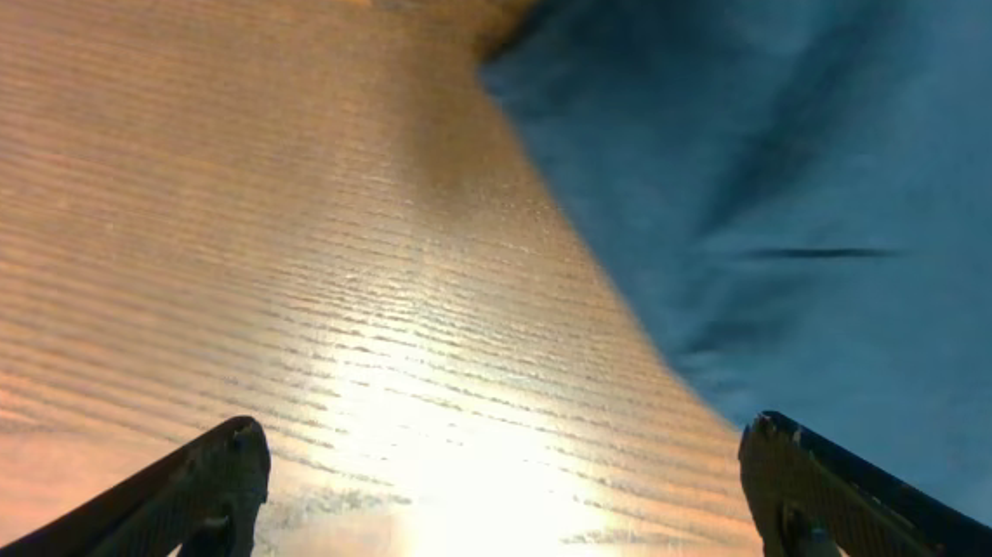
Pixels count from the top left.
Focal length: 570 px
how far left or right do the fingers have to go to be in line with the navy cloth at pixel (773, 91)
No need to be exact.
Answer:
right by 10 cm
8.2 cm forward along the gripper axis — would that still leave it short of the navy cloth? Answer yes or no.
Answer:
yes
Q: Based on the wrist camera image, which vertical direction must the end effector shift to point directly at the navy cloth?
Answer:
up
